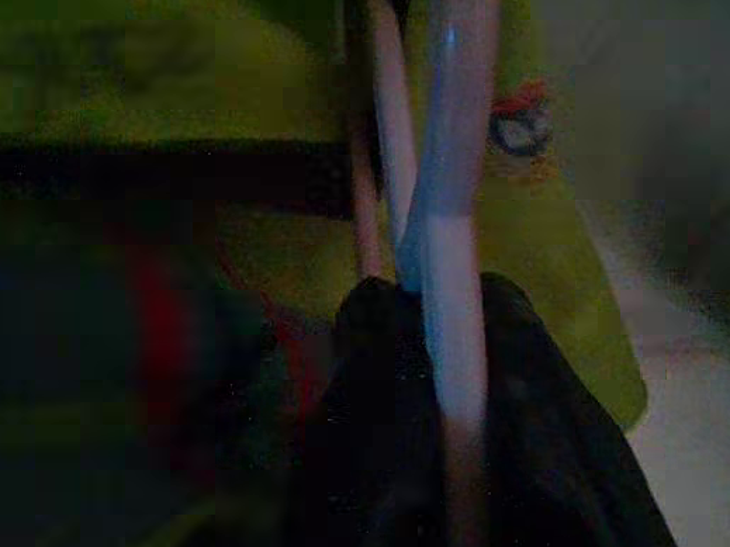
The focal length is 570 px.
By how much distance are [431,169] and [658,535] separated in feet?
0.152

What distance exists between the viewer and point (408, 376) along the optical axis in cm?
6.5

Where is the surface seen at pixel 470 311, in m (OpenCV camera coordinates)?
(0.012, 0.004, 0.064)

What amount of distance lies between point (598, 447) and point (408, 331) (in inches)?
1.01

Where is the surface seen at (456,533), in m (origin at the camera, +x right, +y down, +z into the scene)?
(0.010, 0.028, 0.061)

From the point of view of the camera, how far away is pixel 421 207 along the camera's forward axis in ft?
0.223

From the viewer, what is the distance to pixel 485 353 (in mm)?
64

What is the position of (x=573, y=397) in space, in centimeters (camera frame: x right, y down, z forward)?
(2.3, 1.4, 6.2)

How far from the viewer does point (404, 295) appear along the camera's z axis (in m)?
0.078

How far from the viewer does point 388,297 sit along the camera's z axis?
7.8 centimetres

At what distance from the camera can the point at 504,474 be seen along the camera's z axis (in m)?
0.058

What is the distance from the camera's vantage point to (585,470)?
0.057 meters

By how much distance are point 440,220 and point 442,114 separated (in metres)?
0.013

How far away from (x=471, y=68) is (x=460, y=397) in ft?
0.115

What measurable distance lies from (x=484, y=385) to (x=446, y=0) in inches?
1.62

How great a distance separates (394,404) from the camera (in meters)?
0.062

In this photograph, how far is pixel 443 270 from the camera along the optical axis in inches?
2.59
